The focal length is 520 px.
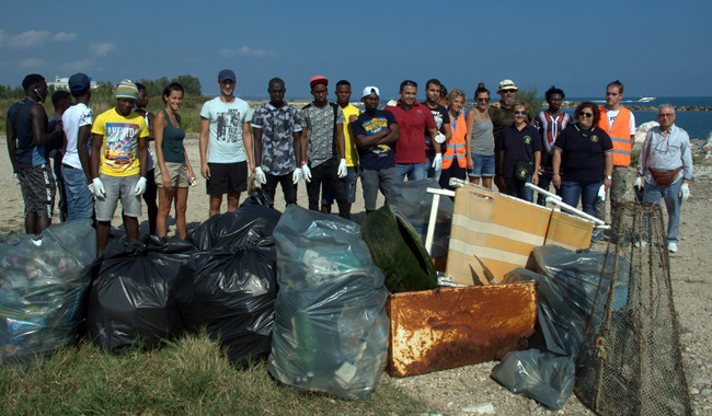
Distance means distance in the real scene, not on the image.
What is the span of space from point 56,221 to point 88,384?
4548mm

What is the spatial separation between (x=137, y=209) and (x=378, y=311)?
281 cm

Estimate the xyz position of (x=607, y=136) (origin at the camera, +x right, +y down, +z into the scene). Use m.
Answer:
(2.62, -0.75, 5.42)

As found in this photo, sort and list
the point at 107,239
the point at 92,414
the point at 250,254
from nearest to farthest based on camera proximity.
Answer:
the point at 92,414
the point at 250,254
the point at 107,239

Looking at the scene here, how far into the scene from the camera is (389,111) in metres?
5.51

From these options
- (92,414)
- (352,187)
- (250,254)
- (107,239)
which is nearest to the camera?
(92,414)

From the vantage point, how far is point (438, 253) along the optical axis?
4.00 meters

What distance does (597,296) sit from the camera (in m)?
2.90

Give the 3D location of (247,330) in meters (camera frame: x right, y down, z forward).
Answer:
(-0.63, 0.71, 3.01)

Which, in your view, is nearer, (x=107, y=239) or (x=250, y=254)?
(x=250, y=254)

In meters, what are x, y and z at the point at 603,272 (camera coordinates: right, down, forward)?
(1.38, 0.36, 2.91)

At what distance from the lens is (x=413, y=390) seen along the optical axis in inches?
117

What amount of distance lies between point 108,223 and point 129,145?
0.73m

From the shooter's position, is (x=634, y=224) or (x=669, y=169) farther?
(x=669, y=169)

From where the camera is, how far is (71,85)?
4.89 metres

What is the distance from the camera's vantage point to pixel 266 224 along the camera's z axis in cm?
406

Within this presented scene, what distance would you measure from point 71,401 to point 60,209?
345 centimetres

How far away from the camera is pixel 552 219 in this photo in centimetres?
380

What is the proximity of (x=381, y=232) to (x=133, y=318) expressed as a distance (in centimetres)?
153

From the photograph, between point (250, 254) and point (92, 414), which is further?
point (250, 254)

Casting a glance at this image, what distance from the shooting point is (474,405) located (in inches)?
111

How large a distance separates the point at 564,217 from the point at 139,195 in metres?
3.57

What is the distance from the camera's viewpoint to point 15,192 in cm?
880
